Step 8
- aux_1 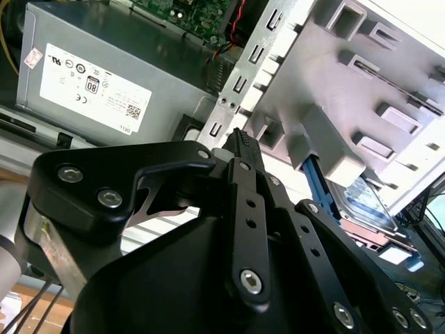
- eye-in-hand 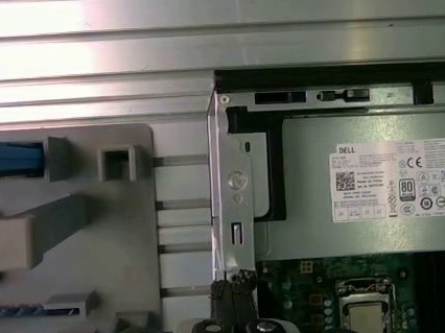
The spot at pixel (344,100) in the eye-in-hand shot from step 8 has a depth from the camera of 8 inches.
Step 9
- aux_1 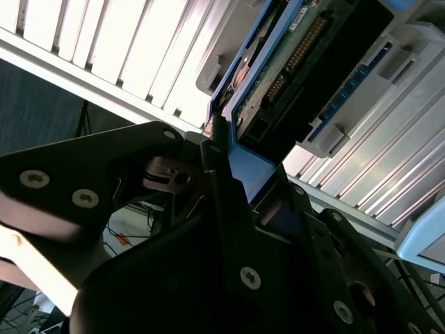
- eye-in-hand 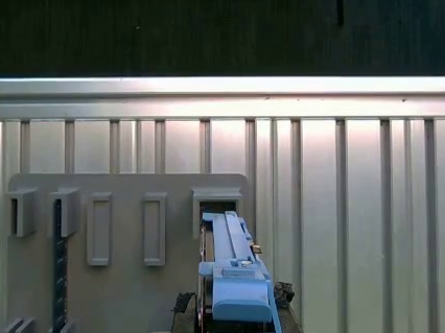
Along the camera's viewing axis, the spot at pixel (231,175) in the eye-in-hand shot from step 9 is 14 inches out.
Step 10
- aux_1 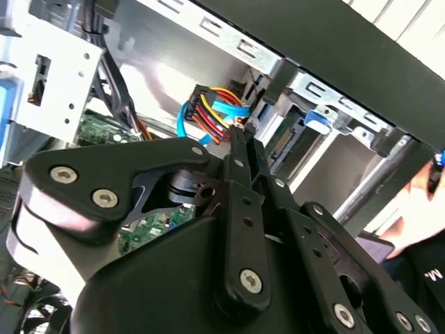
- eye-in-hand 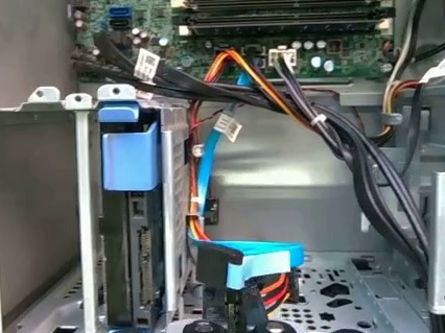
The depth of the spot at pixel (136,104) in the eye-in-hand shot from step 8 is 15 inches.
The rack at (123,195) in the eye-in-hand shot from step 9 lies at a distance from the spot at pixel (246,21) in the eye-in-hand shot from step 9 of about 37 inches.
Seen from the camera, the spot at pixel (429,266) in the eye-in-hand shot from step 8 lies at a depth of 15 inches.
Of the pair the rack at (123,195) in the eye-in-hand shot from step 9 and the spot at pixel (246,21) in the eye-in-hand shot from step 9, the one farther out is the spot at pixel (246,21) in the eye-in-hand shot from step 9.
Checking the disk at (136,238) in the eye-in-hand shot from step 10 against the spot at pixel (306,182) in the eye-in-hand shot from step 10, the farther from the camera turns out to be the spot at pixel (306,182) in the eye-in-hand shot from step 10.
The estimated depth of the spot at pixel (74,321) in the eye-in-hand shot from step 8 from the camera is 15 inches.
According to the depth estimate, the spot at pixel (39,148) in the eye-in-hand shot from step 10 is 11 inches from the camera.
